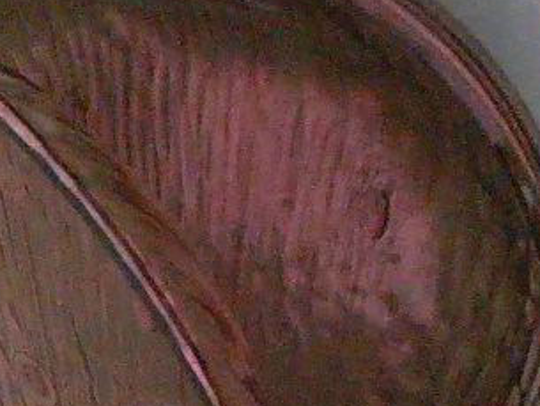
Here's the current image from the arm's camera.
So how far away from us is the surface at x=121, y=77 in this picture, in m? approximately 0.137m
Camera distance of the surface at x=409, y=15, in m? approximately 0.108m
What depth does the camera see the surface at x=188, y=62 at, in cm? approximately 13.0cm
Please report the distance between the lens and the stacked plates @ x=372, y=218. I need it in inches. approximately 4.9in
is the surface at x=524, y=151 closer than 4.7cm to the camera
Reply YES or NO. NO
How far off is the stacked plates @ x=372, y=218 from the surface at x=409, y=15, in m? approximately 0.035m
